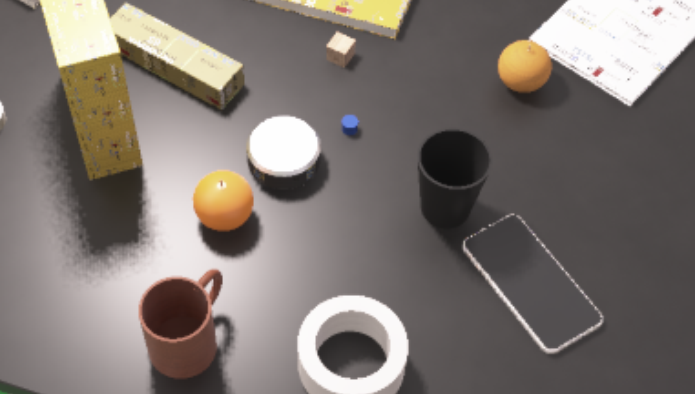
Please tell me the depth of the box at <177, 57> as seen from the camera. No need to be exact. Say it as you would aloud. One hundred thirty-nine centimetres.
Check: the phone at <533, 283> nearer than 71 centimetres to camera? No.
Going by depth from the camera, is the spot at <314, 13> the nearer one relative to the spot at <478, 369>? No.
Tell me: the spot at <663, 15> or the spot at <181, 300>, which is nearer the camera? The spot at <181, 300>.
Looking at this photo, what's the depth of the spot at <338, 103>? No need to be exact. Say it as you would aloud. One hundred forty-one centimetres.
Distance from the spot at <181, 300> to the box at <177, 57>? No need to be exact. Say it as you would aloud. Thirty-three centimetres.
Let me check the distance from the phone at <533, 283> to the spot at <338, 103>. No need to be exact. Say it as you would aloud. Thirty-two centimetres.
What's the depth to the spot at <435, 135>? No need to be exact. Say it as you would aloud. One hundred twenty-seven centimetres.
